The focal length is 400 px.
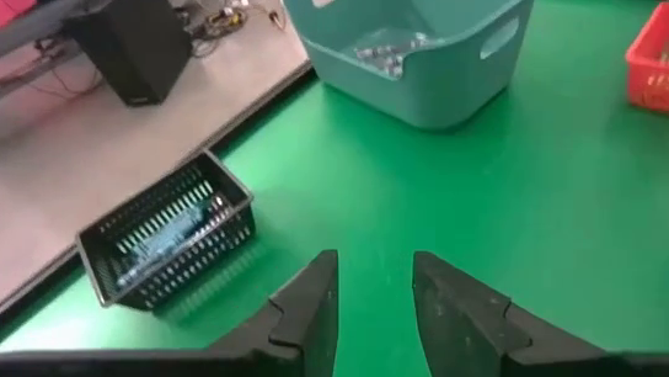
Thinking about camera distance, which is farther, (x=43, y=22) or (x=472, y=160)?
(x=43, y=22)

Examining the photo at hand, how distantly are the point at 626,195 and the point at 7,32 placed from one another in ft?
9.285

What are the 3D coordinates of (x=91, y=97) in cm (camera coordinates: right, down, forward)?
(-161.5, -60.1, 266.9)

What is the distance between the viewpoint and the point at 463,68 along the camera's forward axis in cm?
37.7

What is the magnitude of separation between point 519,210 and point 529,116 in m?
0.131

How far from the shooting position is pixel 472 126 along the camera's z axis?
441 millimetres

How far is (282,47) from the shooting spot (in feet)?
8.307

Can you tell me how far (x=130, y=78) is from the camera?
7.494 feet

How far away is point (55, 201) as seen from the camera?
202.5 centimetres

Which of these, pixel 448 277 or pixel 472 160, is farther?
pixel 472 160

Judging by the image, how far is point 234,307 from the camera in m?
0.360

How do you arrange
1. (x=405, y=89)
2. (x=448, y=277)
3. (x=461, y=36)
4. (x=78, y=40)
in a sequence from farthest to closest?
(x=78, y=40) > (x=405, y=89) > (x=461, y=36) > (x=448, y=277)

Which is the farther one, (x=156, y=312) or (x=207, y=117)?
(x=207, y=117)

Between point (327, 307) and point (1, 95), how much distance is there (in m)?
3.338

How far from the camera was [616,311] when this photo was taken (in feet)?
0.918

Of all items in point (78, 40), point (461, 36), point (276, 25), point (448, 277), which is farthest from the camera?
point (276, 25)

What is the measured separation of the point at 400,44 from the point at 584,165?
313 mm

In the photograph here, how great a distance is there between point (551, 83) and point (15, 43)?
272.5 cm

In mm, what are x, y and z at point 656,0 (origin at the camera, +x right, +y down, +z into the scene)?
(416, -242, 508)

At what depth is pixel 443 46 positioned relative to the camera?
352 mm

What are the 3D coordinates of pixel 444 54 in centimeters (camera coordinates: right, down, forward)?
(9.9, -12.0, 35.9)

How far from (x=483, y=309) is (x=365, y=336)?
26.1 centimetres

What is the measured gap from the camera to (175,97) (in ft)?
7.943
